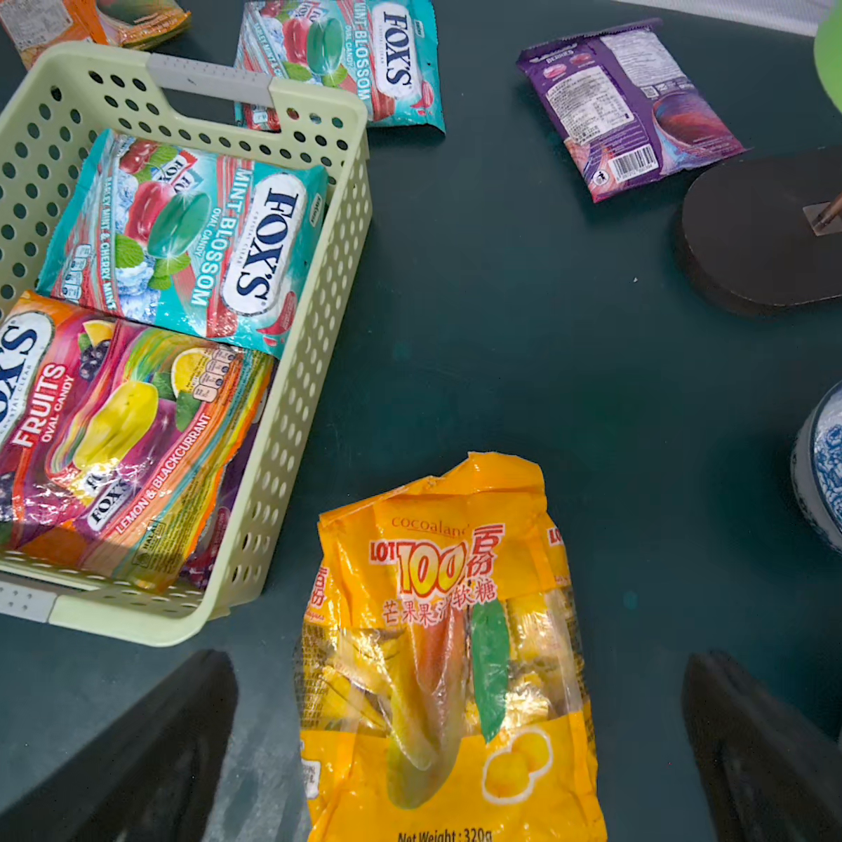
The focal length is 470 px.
(1) Looking through the gripper camera, what's the vertical distance between the gripper's aim line and the pale green basket at pixel (92, 89)? Round it. Don't use digits.
Solution: up by five inches
(2) How much approach distance remains between the fingertips and the teal packet at pixel (186, 235)? Round it. Don't use digits.
Solution: ten inches
(3) Is the teal packet at pixel (186, 235) positioned to the left or right of the gripper in this frame?
Solution: left
(4) alignment move for the crinkled orange bag at pixel (448, 738)? Round it. Don't use digits.
Solution: left by zero inches, down by six inches
(5) The pale green basket at pixel (92, 89) right of the gripper? True or false?
Solution: false
(6) Lateral offset direction of the purple packet at pixel (640, 127) relative to the TCP: left or right?
Solution: right
(7) What advance is still needed to bring the fingertips level with the crinkled orange bag at pixel (448, 738)? Round it. Don't use digits.
Solution: three inches
(8) find the forward offset of the purple packet at pixel (640, 127) from the fingertips along the gripper's axis
Round it. Don't use digits.
Solution: fifteen inches
